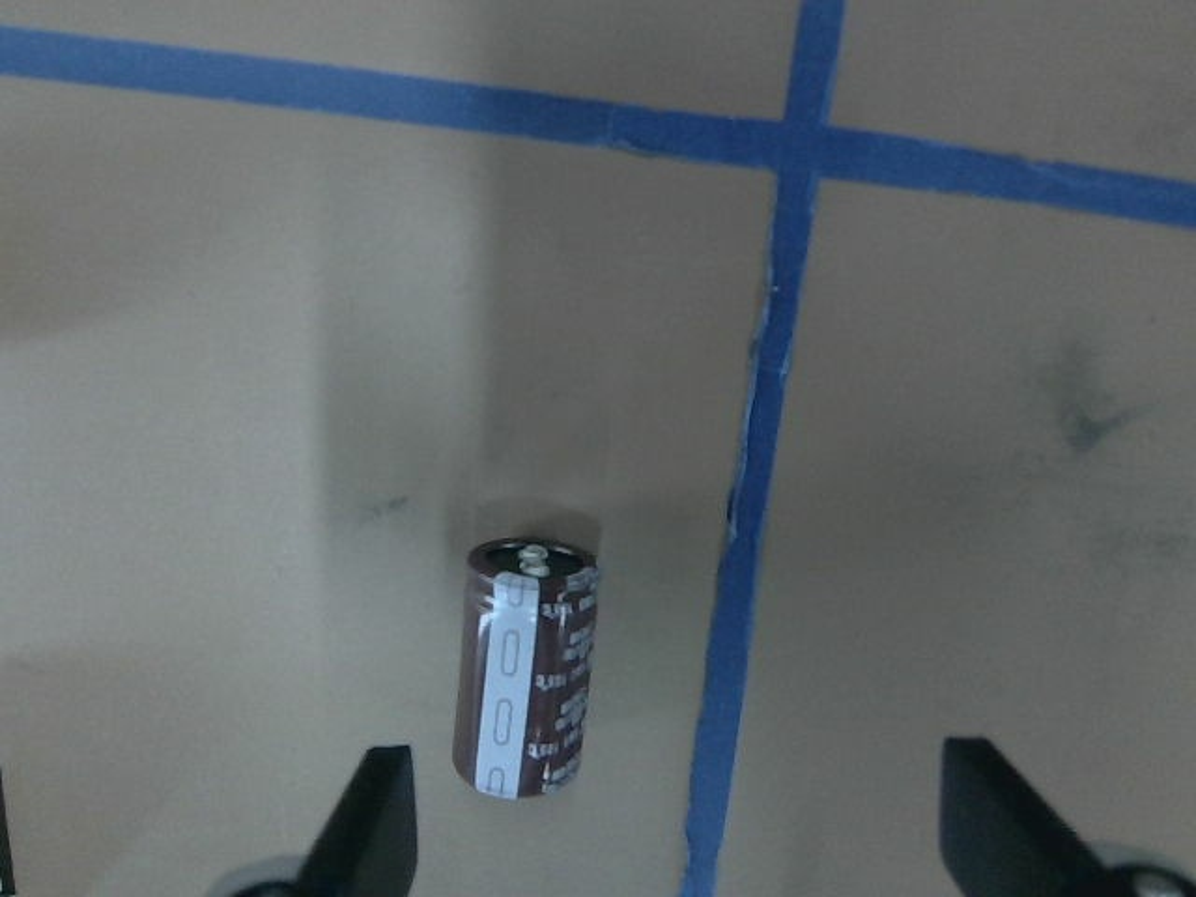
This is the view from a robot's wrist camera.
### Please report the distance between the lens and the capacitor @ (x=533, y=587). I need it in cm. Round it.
That's 18 centimetres.

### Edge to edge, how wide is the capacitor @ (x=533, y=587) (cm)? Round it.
It measures about 3 centimetres.

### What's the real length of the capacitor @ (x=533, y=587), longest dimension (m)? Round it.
0.06 metres or so.

